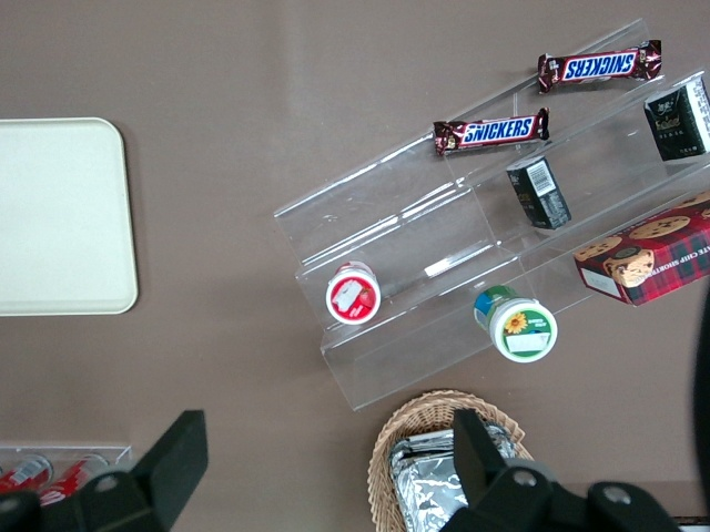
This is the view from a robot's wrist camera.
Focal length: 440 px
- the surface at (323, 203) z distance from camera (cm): 56.2
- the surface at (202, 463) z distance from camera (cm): 13.8
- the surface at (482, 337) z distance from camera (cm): 51.5
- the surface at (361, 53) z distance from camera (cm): 53.9
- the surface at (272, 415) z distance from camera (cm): 61.9
